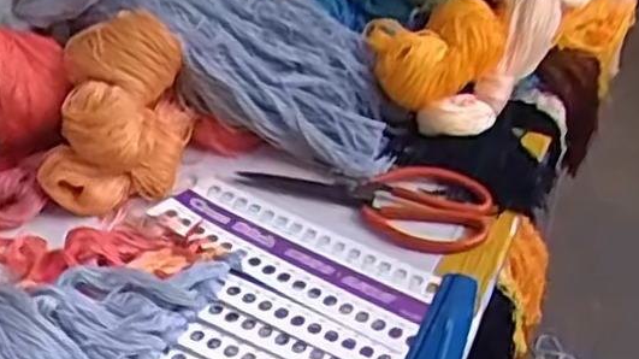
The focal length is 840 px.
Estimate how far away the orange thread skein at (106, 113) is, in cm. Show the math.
Endpoints: (145, 10), (100, 216)
True size: about 16.7 cm
Size in pixels = sqrt((145 - 100)^2 + (216 - 10)^2) = 211 px
Distance from the camera = focal length * true size / size in pixels = 840 * 16.7 / 211 = 66.5 cm
